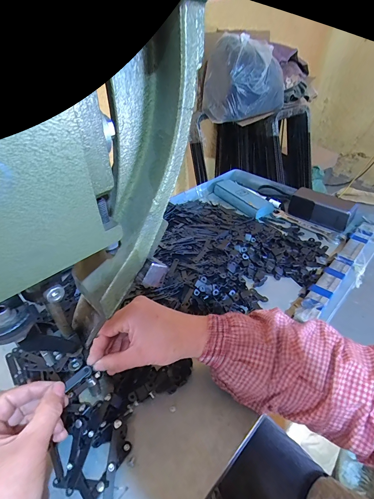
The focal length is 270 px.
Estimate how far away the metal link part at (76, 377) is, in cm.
28.4
